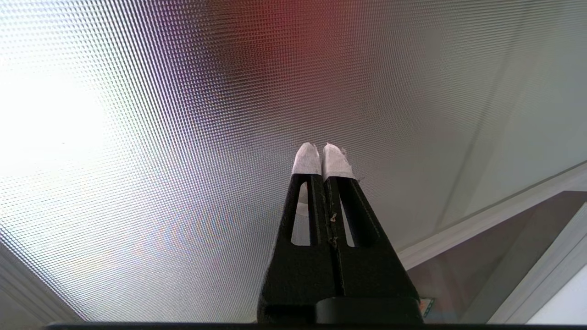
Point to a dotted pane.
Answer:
(160, 137)

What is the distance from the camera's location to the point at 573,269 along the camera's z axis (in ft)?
1.534

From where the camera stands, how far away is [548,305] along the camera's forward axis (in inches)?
20.68

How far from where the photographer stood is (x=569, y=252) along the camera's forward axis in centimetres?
45.4

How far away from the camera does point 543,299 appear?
529mm
